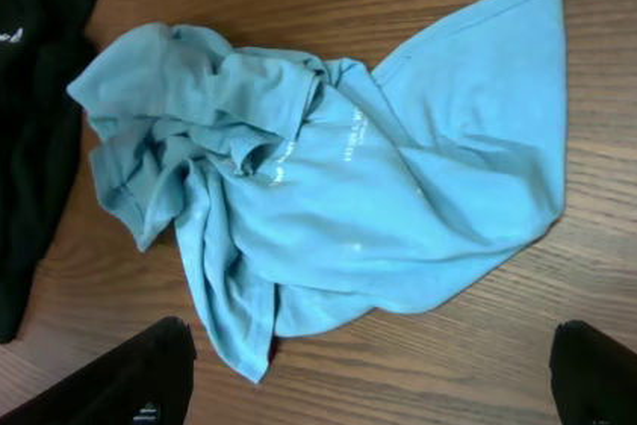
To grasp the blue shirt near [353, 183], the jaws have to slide left.
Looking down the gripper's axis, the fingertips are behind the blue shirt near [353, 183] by twenty-three centimetres.
